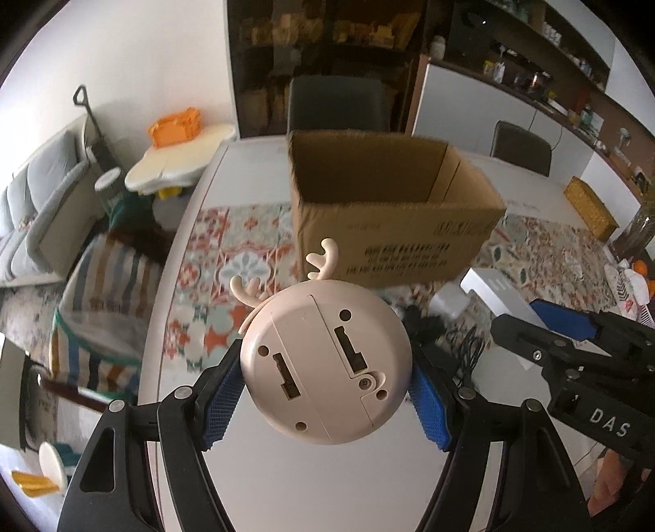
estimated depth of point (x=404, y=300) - 32.2 cm
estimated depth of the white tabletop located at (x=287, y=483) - 19.4 cm
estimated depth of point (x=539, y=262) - 37.8 cm
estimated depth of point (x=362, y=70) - 88.4 cm
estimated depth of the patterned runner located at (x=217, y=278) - 32.9 cm
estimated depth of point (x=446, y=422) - 6.4 cm
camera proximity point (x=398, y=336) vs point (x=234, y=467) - point (x=398, y=336)
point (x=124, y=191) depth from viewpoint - 98.7 cm
